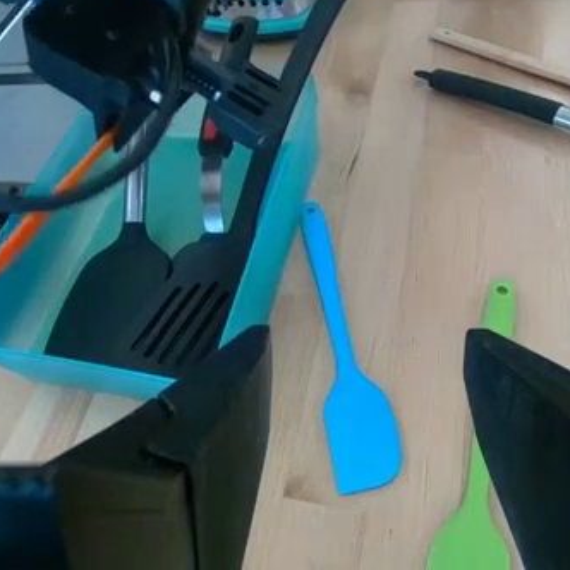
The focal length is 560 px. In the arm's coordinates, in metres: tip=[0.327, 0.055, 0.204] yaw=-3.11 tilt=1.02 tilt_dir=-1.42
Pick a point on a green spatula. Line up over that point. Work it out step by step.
Green spatula: pixel (467, 545)
Where the gripper would land: (421, 550)
Error right in the image ≈ 0.023 m
Error up in the image ≈ 0.001 m
Image right, in the arm's axes = (cos(yaw), sin(yaw)) = (cos(-3.11), sin(-3.11)) = (-1.000, -0.032)
Image up, in the arm's axes = (-sin(yaw), cos(yaw)) = (0.032, -1.000)
Move = error right * image right + error up * image up = 0.023 * (-1.000, -0.032) + 0.001 * (0.032, -1.000) = (-0.023, -0.002) m
Goal = tip + move = (0.327, 0.055) + (-0.023, -0.002) = (0.304, 0.053) m
Length of the move = sqrt((-0.023)^2 + (-0.002)^2) = 0.023 m
Lined up to begin with (within 0.02 m)? 0.023 >= 0.02, so no
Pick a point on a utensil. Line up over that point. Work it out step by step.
Utensil: pixel (361, 423)
Where the gripper would land: (421, 550)
Error right in the image ≈ -0.028 m
Error up in the image ≈ 0.066 m
Image right, in the arm's axes = (cos(yaw), sin(yaw)) = (cos(-3.11), sin(-3.11)) = (-1.000, -0.032)
Image up, in the arm's axes = (-sin(yaw), cos(yaw)) = (0.032, -1.000)
Move = error right * image right + error up * image up = -0.028 * (-1.000, -0.032) + 0.066 * (0.032, -1.000) = (0.030, -0.065) m
Goal = tip + move = (0.327, 0.055) + (0.030, -0.065) = (0.357, -0.010) m
Length of the move = sqrt(0.030^2 + (-0.065)^2) = 0.072 m
Lined up to begin with (within 0.02 m)? 0.072 >= 0.02, so no
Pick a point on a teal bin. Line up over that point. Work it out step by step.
Teal bin: pixel (2, 313)
Where the gripper would land: (421, 550)
Error right in the image ≈ -0.275 m
Error up in the image ≈ 0.150 m
Image right, in the arm's axes = (cos(yaw), sin(yaw)) = (cos(-3.11), sin(-3.11)) = (-1.000, -0.032)
Image up, in the arm's axes = (-sin(yaw), cos(yaw)) = (0.032, -1.000)
Move = error right * image right + error up * image up = -0.275 * (-1.000, -0.032) + 0.150 * (0.032, -1.000) = (0.280, -0.141) m
Goal = tip + move = (0.327, 0.055) + (0.280, -0.141) = (0.607, -0.086) m
Length of the move = sqrt(0.280^2 + (-0.141)^2) = 0.313 m
Lined up to begin with (within 0.02 m)? 0.313 >= 0.02, so no
